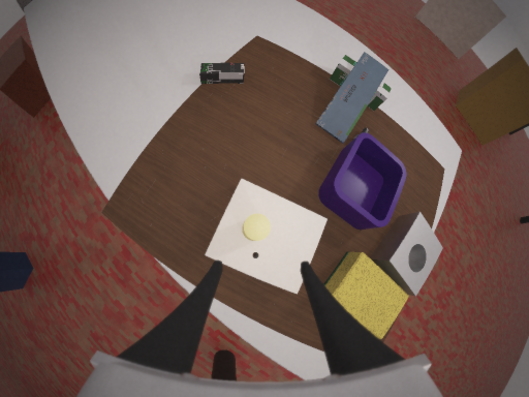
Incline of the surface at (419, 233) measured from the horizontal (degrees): 0
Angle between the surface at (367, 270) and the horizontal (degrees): 0
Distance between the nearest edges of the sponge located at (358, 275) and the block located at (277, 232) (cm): 3.5
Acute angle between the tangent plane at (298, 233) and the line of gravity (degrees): 90
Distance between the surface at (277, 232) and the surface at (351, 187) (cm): 12.7
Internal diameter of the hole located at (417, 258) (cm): 3.7
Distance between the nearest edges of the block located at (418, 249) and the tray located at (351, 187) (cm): 3.3
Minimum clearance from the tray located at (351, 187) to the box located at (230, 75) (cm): 17.2
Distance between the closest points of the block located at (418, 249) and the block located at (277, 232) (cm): 8.9
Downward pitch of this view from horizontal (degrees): 76
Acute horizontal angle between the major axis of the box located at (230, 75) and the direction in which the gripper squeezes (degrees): 3
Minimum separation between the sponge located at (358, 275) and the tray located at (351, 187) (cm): 3.3
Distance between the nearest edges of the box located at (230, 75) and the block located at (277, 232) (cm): 15.5
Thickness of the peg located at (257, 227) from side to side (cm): 2.4
